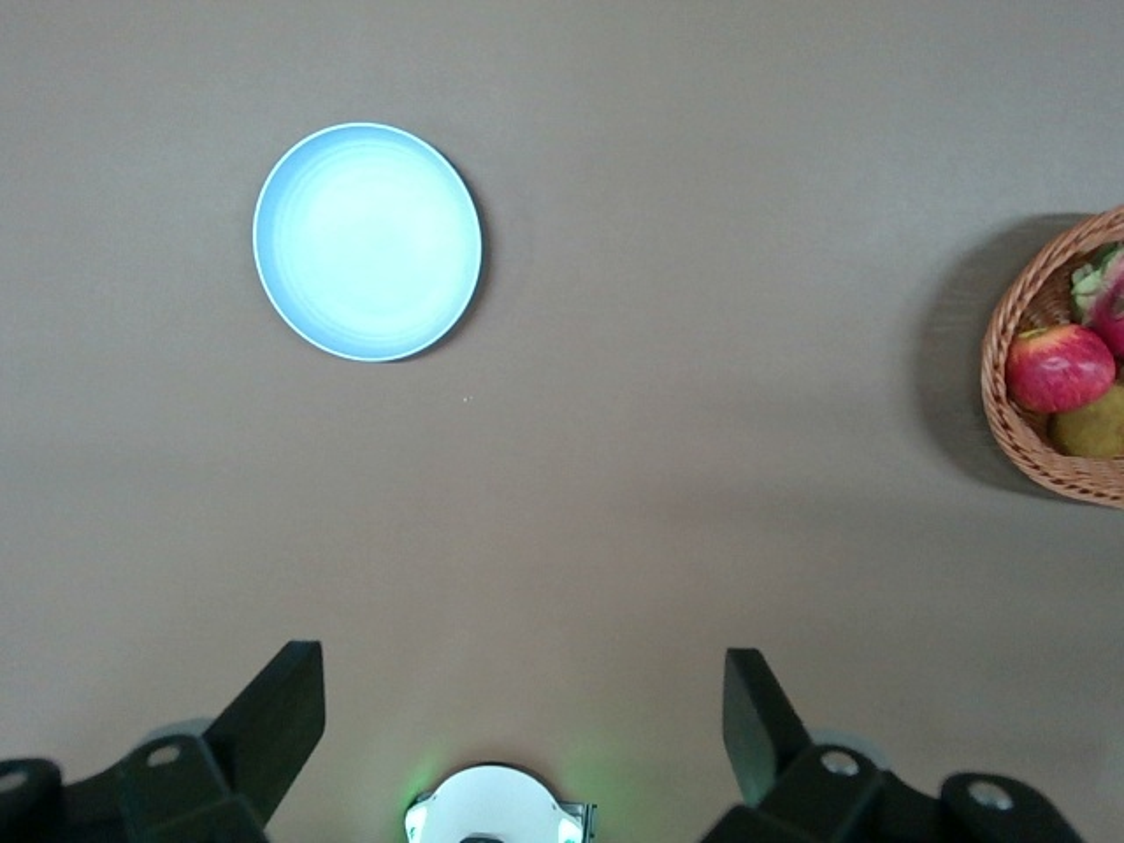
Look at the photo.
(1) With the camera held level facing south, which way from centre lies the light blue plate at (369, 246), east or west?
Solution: east
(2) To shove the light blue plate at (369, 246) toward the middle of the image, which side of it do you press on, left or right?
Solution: left
